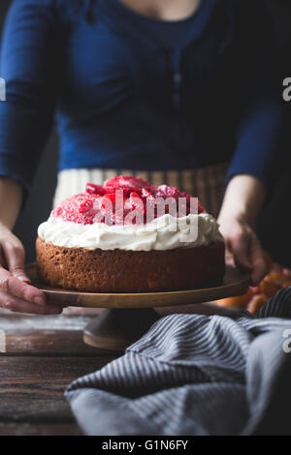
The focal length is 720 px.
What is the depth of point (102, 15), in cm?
131.0
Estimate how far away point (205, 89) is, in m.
1.352
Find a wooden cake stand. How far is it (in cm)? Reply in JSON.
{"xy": [135, 307], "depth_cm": 83.1}
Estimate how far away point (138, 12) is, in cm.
135.3
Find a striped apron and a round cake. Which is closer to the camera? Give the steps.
Striped apron: pixel (177, 179), depth ≈ 134.9 cm
Round cake: pixel (129, 240), depth ≈ 87.8 cm
Depths: 87.8 < 134.9
Closer: round cake
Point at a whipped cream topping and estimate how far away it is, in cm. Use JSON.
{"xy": [133, 234], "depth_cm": 87.8}
